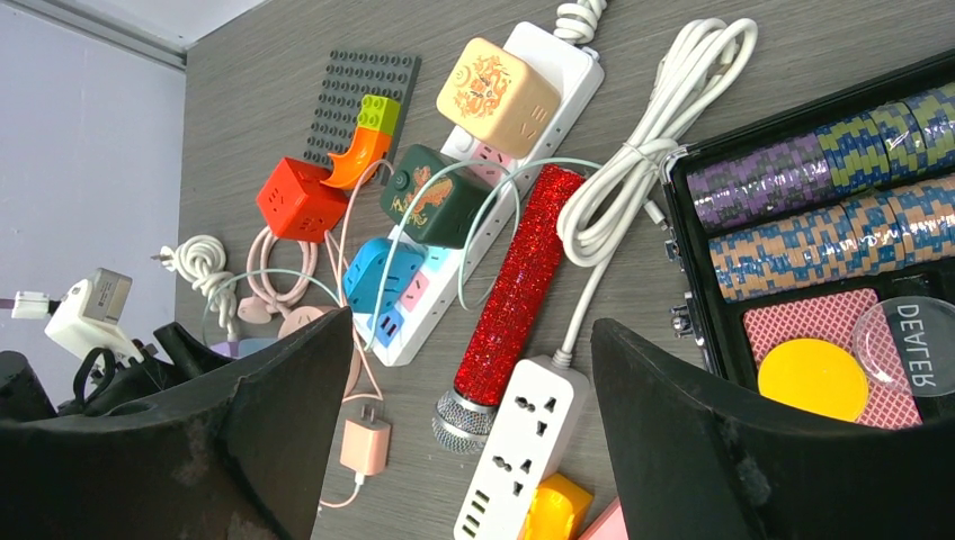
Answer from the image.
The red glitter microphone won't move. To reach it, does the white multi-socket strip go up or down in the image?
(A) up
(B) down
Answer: (A) up
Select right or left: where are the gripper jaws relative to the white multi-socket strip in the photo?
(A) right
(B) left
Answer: (B) left
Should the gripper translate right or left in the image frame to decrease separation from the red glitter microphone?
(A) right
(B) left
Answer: (A) right
